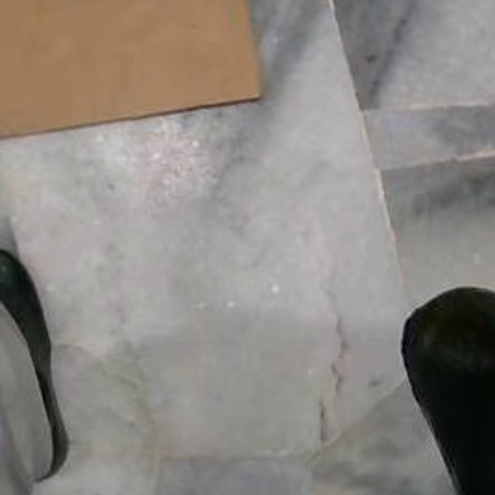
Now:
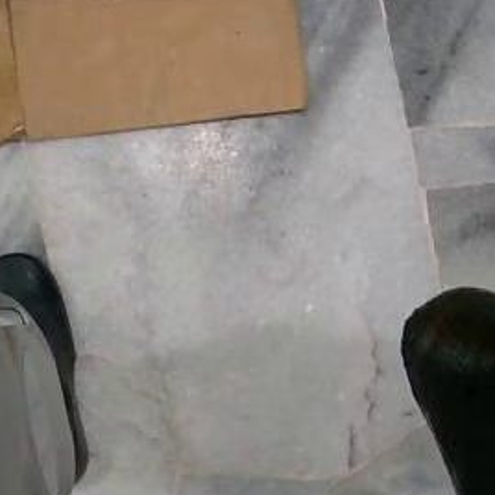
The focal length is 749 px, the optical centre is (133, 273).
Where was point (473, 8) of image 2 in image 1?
out of view
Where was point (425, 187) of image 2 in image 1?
[379, 167]
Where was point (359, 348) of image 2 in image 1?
[324, 324]
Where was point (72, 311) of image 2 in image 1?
[46, 302]
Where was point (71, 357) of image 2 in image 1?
[46, 347]
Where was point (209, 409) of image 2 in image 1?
[184, 391]
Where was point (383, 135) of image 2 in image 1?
[337, 120]
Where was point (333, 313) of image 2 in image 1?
[298, 292]
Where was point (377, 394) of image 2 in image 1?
[344, 368]
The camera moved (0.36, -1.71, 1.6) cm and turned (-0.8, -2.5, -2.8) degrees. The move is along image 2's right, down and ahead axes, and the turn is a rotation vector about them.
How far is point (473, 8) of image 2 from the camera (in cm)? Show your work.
Match in image 1: out of view, so can't triangulate
Depth ≈ 61.2 cm
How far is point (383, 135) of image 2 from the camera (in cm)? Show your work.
Match in image 1: (337, 120)
Lens distortion: small
With the camera's turn undone = (337, 120) rotated by (0.8, 2.5, 2.8) degrees = (381, 118)
Shift in y = 118 - 135 = -17 px
Pixels from centre = 118 - 273 = -155 px
Depth = (focal length · move down - pixels from centre · move ahead) / shift = (749 · (-1.71) - (-155) · 1.6) / (-17) = (-1280.79 - (-248)) / (-17) = -1032.79 / (-17) = 60.8 cm
